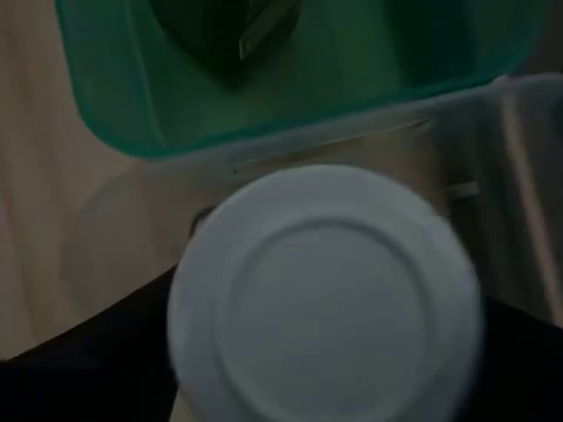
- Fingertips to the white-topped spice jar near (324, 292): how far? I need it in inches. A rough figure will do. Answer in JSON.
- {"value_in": 2}
